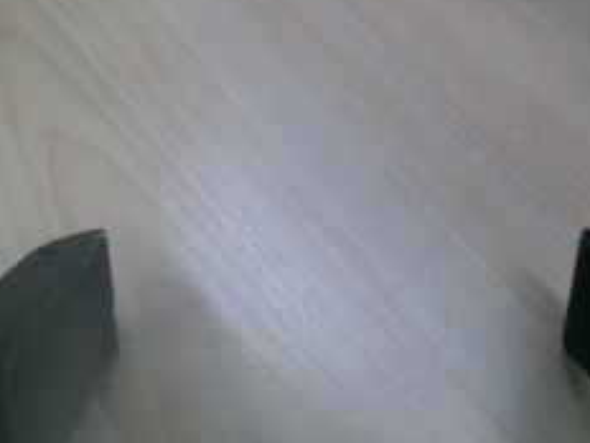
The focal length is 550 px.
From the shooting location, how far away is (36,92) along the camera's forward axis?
0.428 feet

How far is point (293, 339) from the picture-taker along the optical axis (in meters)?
0.102

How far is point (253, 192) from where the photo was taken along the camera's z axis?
11.7 centimetres

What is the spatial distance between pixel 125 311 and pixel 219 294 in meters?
0.018

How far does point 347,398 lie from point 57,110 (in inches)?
3.60

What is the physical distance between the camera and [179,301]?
0.105 meters

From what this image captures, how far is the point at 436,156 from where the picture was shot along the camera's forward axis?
0.121 m

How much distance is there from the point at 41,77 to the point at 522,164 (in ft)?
0.372

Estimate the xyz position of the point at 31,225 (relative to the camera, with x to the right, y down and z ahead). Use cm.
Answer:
(-5.4, 0.1, 11.4)

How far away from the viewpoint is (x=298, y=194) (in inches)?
4.60

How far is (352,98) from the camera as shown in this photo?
129mm

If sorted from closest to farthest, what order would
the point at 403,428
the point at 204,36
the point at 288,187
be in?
the point at 403,428, the point at 288,187, the point at 204,36

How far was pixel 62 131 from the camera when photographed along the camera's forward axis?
0.410 feet

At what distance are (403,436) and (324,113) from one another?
0.232 ft

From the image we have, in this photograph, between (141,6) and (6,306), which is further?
(141,6)

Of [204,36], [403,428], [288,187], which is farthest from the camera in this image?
[204,36]

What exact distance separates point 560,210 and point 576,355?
32 millimetres

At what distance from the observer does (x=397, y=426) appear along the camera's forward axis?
9.5cm

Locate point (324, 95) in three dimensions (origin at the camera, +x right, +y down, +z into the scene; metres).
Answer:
(0.007, -0.029, 0.130)

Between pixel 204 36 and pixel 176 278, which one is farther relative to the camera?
pixel 204 36

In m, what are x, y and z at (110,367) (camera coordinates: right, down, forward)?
(-0.034, 0.027, 0.100)

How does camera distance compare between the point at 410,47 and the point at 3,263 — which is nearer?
the point at 3,263

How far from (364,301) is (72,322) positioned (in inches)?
2.12
